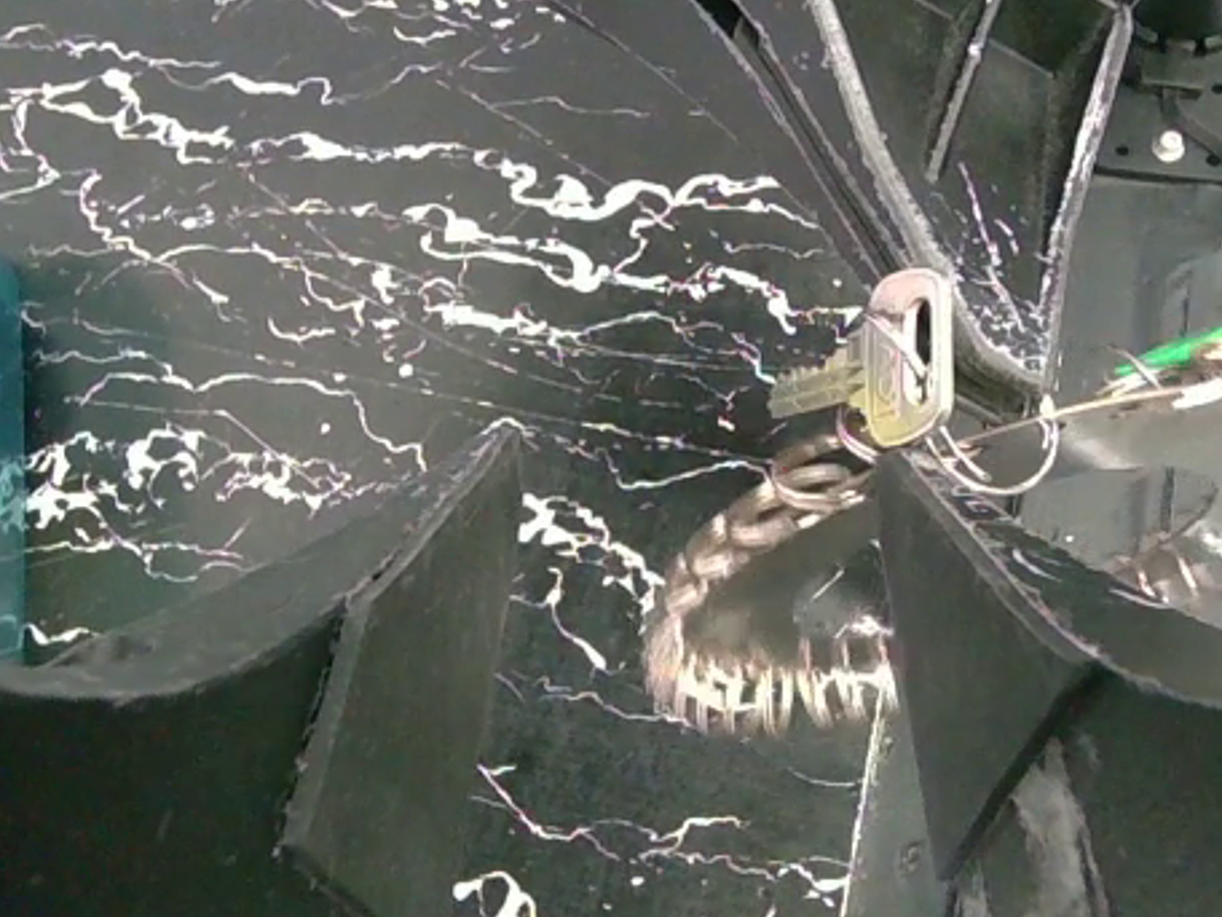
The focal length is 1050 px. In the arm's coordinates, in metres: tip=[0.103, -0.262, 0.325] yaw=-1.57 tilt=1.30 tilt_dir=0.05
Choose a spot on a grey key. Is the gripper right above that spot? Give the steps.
Grey key: at (888, 371)
Where the gripper would land: (838, 687)
Offset right in the picture ≈ 0.028 m
Offset up in the picture ≈ 0.012 m
Picture right, in the arm's axes = (cos(yaw), sin(yaw)) = (cos(-1.57), sin(-1.57)) = (0.001, -1.000)
Picture up, in the arm's axes = (-sin(yaw), cos(yaw)) = (1.000, 0.001)
Move = offset right * picture right + offset up * picture up = 0.028 * (0.001, -1.000) + 0.012 * (1.000, 0.001) = (0.012, -0.028) m
New position = tip + move = (0.103, -0.262) + (0.012, -0.028) = (0.115, -0.290) m
Length of the move = sqrt(0.012^2 + (-0.028)^2) = 0.030 m
Lined up (within 0.02 m)? 0.030 >= 0.02, so no
